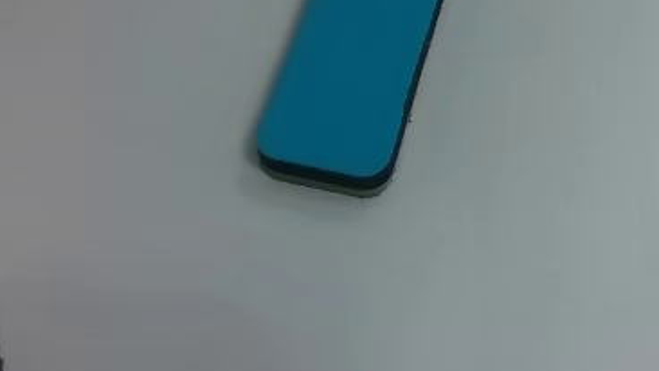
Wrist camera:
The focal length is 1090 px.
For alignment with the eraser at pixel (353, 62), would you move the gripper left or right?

Left.

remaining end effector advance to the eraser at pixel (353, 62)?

About 28 cm.

